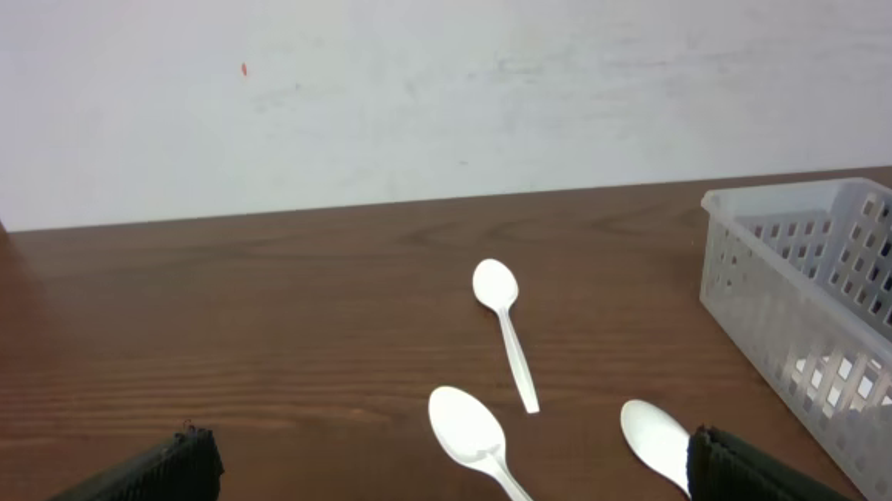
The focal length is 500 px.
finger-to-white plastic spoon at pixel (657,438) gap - 23.5 cm
